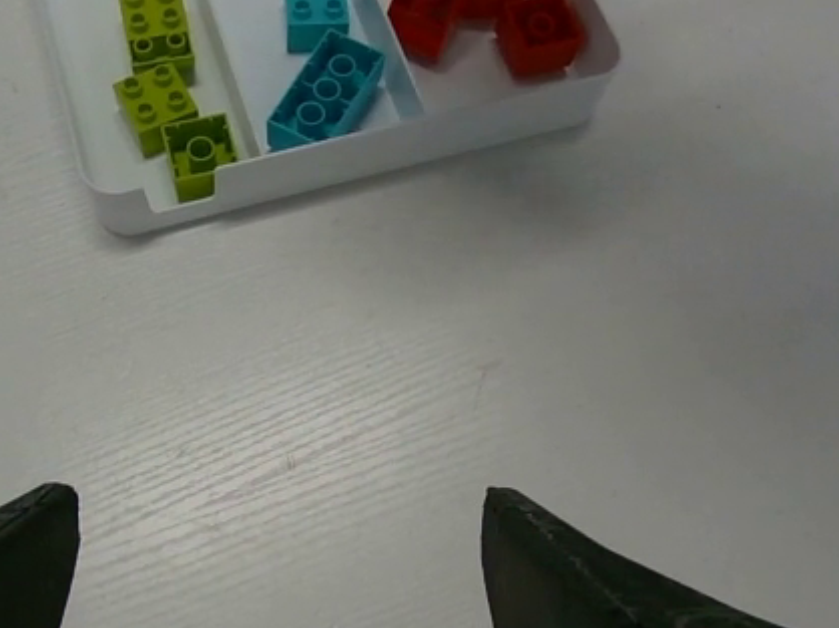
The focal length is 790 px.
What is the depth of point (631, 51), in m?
0.421
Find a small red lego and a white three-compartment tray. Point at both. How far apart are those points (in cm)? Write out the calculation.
Small red lego: pixel (540, 29), depth: about 40.0 cm
White three-compartment tray: pixel (414, 103), depth: about 38.6 cm
Gap in the image plane: about 8.0 cm
Depth gap = 40.0 - 38.6 = 1.4 cm
Straight-line distance = sqrt(gap in the image plane^2 + depth gap^2) = sqrt(8.0^2 + 1.4^2) = 8.1 cm
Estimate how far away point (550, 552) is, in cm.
10.7
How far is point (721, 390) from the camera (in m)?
0.364
